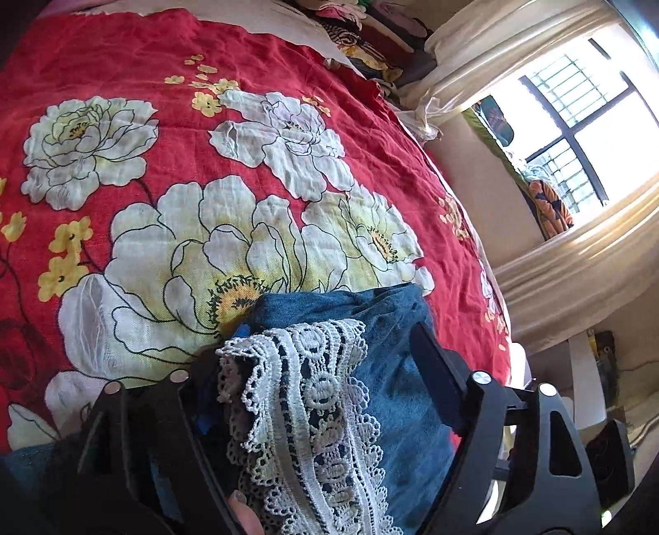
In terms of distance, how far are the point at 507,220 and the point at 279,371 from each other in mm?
1726

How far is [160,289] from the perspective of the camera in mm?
106

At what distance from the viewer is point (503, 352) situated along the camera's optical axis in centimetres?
33.6

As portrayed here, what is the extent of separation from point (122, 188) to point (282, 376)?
134 mm

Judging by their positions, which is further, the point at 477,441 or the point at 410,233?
the point at 410,233

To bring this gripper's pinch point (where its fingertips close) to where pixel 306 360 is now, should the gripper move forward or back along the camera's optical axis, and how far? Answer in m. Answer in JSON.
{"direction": "back", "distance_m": 0.043}

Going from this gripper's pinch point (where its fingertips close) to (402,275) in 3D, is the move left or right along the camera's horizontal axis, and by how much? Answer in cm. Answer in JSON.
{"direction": "right", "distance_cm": 7.0}

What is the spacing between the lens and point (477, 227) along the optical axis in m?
1.46

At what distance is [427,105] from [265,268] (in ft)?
5.10

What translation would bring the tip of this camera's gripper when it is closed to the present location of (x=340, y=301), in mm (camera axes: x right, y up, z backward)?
(7, 12, -14)

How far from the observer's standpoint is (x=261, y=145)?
0.619 feet

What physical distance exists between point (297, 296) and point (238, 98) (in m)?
0.20

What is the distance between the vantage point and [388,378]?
12.8cm

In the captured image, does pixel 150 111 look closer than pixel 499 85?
Yes

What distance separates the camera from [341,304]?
0.474 ft

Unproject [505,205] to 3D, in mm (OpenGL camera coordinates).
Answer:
(1139, 366, -1318)

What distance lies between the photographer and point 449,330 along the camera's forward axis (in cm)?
25.3

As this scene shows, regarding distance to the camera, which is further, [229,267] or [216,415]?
[229,267]

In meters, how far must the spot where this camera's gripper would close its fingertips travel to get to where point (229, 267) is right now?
0.07

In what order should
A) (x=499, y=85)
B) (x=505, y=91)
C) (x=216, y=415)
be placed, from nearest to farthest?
(x=216, y=415)
(x=499, y=85)
(x=505, y=91)

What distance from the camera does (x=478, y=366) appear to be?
26.4 cm

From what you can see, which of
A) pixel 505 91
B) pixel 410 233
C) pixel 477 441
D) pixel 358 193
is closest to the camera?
pixel 477 441

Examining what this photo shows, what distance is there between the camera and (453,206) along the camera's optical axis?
0.41 m

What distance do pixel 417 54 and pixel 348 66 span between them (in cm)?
150.2

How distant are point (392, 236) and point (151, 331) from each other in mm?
234

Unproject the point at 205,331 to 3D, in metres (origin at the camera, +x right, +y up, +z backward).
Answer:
(-0.061, -0.034, -0.112)

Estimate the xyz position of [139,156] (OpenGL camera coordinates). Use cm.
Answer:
(-12.0, 6.7, -11.7)
